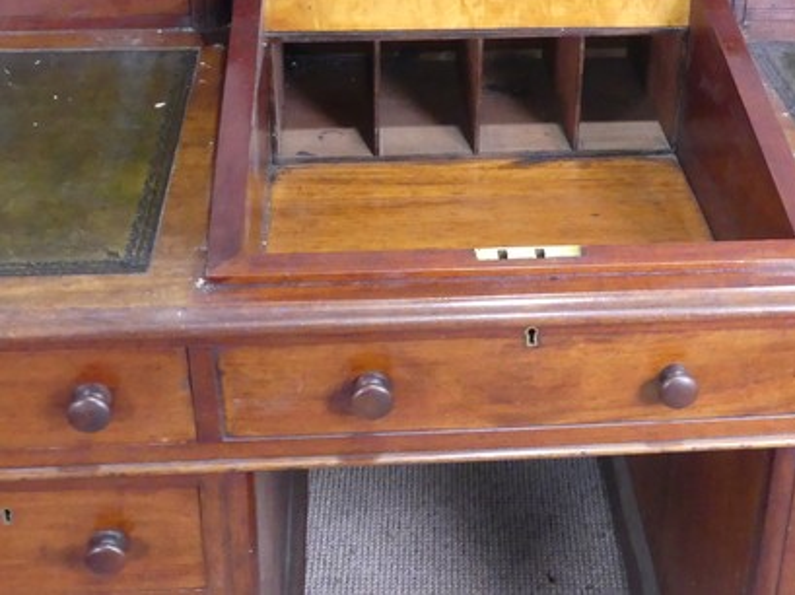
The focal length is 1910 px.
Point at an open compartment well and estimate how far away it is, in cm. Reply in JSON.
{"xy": [500, 135], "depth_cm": 192.2}
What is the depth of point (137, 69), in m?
1.862
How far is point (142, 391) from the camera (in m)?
1.586
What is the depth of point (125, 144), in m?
1.744
